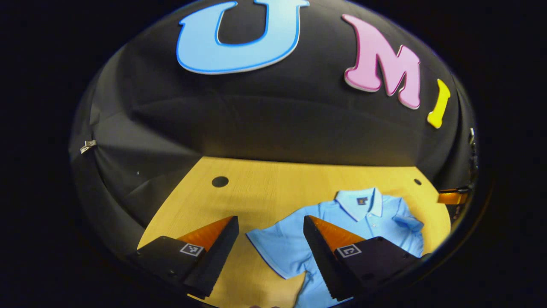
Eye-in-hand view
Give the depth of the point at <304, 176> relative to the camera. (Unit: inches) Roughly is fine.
17
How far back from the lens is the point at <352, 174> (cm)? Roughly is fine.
43
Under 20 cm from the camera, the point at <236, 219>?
yes
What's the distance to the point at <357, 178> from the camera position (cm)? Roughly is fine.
41
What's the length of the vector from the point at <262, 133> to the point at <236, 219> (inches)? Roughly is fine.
11
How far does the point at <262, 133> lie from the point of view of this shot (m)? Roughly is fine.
0.36
